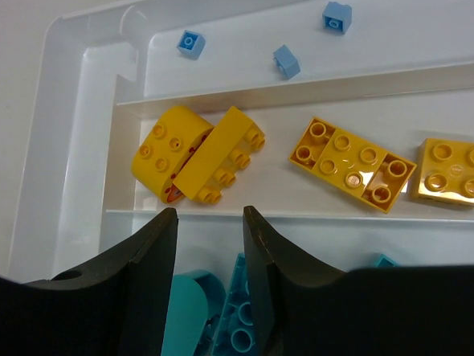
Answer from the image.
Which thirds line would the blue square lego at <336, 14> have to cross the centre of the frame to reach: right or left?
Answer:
Left.
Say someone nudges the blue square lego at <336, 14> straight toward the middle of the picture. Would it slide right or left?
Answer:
Left.
